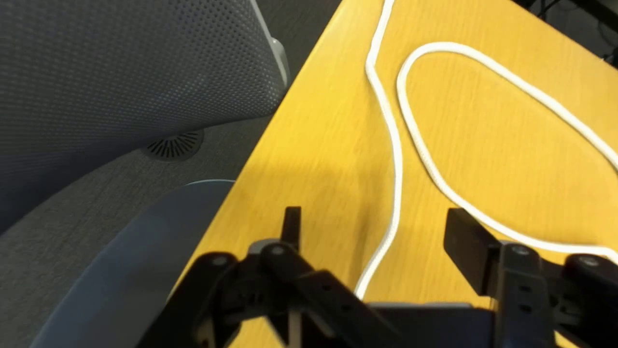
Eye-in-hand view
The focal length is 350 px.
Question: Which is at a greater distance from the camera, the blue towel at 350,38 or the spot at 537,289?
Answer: I don't see the blue towel anywhere in the frame.

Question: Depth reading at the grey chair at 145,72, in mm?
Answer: About 180 millimetres from the camera.

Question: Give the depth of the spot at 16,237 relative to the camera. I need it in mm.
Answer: The depth is 977 millimetres.

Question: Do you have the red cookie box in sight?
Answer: no

